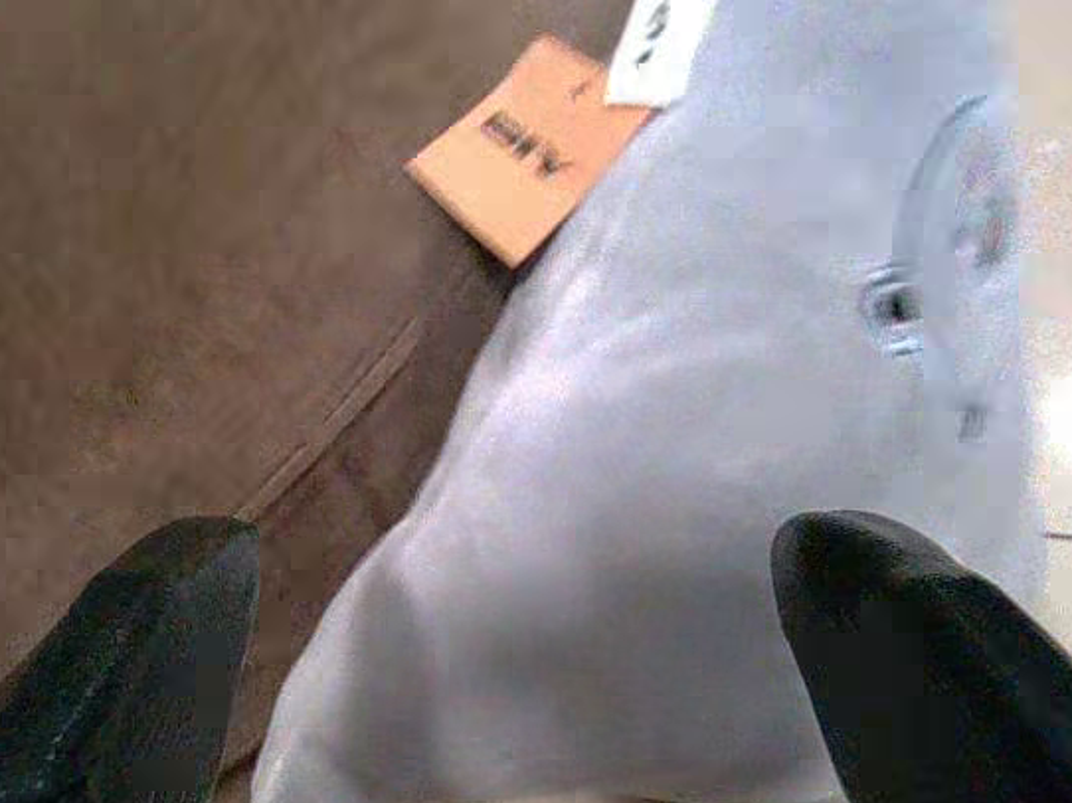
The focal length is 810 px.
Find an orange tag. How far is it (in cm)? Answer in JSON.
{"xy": [513, 169], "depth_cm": 18.9}
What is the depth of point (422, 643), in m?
0.165
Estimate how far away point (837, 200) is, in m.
0.165
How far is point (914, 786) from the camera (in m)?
0.075
